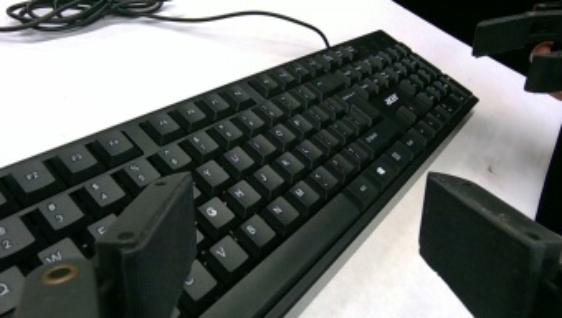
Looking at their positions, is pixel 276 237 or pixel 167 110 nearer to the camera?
pixel 276 237

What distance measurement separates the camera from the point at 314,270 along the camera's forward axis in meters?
0.171

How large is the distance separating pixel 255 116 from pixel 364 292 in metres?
0.119

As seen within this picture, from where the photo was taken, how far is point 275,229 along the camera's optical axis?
0.581 ft

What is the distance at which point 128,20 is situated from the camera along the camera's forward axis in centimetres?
29.5

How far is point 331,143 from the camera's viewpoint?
0.757 ft

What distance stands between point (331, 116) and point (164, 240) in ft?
0.630

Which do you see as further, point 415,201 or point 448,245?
point 415,201

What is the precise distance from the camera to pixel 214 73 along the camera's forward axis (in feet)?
0.924

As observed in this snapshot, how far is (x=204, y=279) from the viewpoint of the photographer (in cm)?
14.6

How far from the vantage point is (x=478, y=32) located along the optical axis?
0.268 m

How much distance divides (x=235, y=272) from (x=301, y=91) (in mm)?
146

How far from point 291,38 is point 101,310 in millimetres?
336

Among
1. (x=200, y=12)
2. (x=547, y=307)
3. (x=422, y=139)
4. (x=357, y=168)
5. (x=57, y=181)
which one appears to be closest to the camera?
(x=547, y=307)

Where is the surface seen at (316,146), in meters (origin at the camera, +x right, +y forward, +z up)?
(0.022, 0.227, 0.008)

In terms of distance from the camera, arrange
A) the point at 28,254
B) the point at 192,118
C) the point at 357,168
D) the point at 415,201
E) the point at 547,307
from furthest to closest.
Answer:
1. the point at 415,201
2. the point at 357,168
3. the point at 192,118
4. the point at 28,254
5. the point at 547,307

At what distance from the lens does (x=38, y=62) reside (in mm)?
232

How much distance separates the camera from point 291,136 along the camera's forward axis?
8.75 inches

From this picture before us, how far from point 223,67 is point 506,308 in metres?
0.260

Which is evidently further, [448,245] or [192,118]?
[192,118]

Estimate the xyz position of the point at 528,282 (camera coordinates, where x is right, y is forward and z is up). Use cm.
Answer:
(4.6, 6.6, -2.3)

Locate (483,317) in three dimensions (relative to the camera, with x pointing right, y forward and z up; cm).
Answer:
(4.4, 7.6, -3.4)

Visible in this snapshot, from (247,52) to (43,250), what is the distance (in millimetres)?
232
